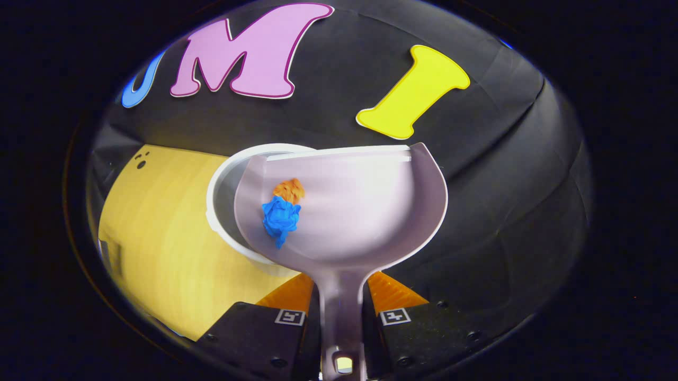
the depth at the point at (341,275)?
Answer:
11.1cm
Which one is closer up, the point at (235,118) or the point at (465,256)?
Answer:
the point at (235,118)
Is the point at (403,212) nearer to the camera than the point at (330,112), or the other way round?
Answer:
the point at (403,212)
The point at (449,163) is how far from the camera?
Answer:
43.7cm
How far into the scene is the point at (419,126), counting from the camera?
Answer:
33.7cm
